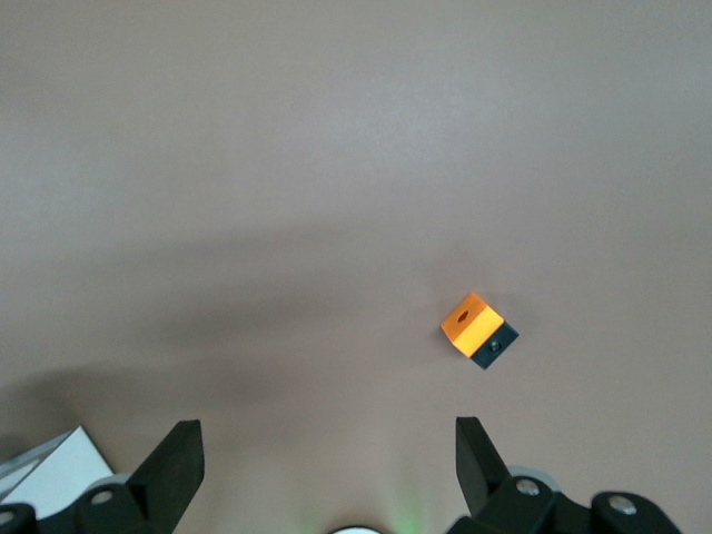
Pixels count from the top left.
measured depth of the point at (x=365, y=200)	62 centimetres
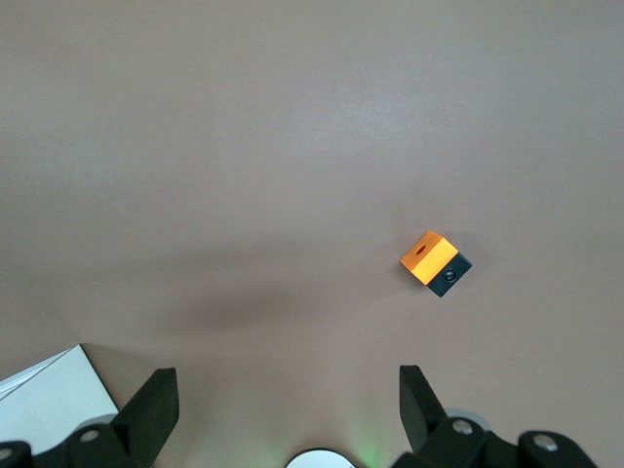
measured depth of the point at (x=571, y=30)	58 centimetres
